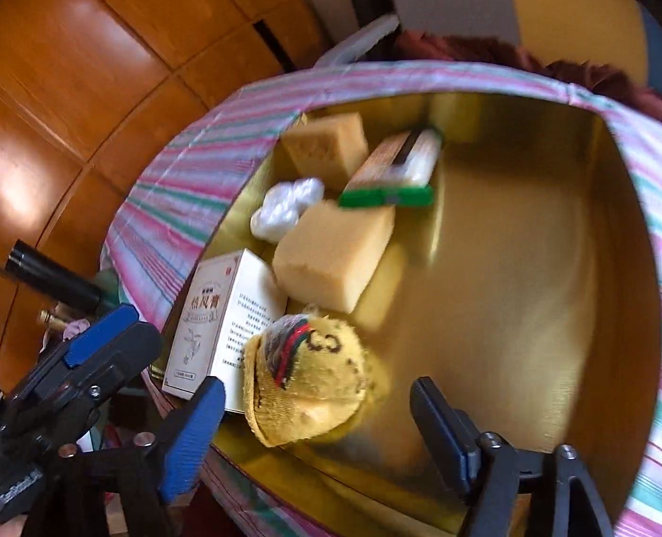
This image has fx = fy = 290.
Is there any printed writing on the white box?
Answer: Yes, there is.
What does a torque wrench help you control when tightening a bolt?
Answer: How much turning force is applied
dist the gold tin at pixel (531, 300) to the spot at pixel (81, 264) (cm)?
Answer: 94.1
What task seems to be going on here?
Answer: Picking up or placing small items in a container
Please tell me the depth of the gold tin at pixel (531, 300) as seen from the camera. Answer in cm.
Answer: 13.3
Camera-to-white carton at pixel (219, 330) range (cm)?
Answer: 14.0
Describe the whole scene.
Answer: A large gold-coloured container sits on a striped cloth, with several small items gathered toward one side: two tan blocks, a white printed box, a white and green packet, a crumpled white bundle and a bunched yellow fabric item. Black gripper jaws reach in from the bottom of the view, one with a blue pad. Shiny brown tiles and some clutter are visible beyond the container.
